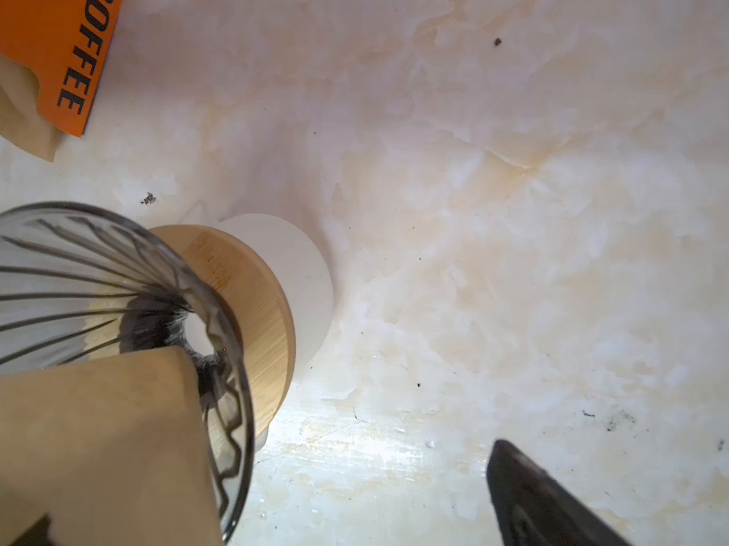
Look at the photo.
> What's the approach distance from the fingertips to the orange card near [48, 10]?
0.185 m in the pointing direction.
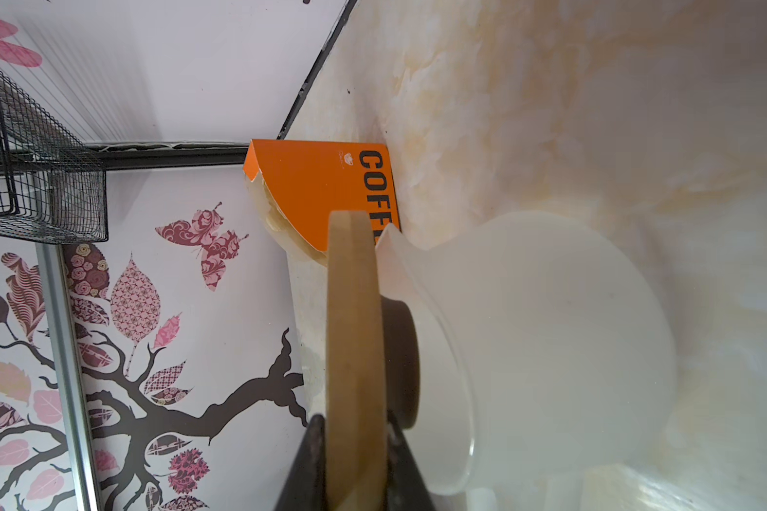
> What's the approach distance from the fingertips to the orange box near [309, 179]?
0.175 m in the pointing direction.
